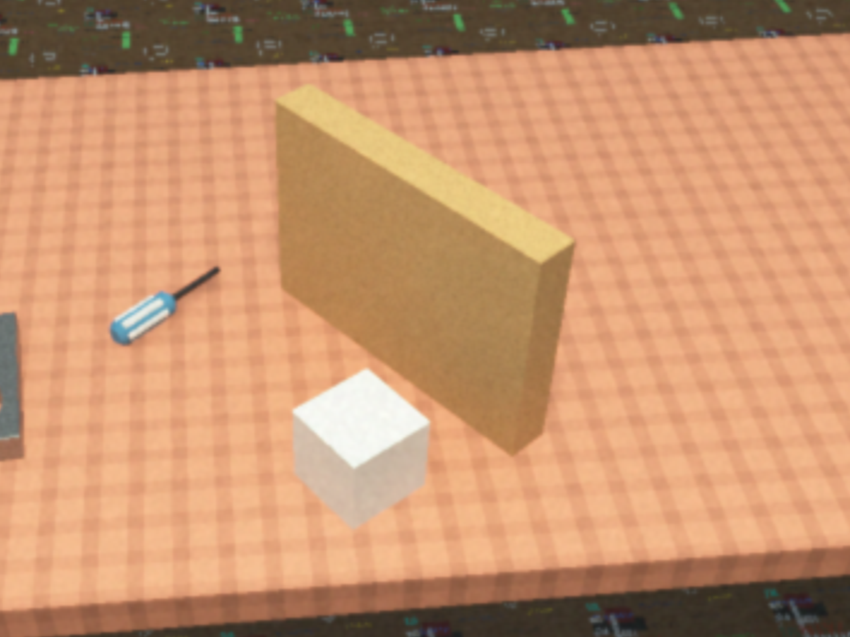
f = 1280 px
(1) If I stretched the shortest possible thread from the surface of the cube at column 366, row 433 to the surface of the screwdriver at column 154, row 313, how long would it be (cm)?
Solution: 14.4 cm.
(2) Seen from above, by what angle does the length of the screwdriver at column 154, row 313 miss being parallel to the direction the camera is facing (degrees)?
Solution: 37 degrees.
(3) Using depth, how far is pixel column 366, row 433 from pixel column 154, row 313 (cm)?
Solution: 19.1 cm.
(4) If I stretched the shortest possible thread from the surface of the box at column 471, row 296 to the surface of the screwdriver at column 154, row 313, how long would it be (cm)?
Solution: 4.0 cm.
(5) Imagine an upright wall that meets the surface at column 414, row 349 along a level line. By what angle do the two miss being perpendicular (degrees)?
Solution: 90 degrees.
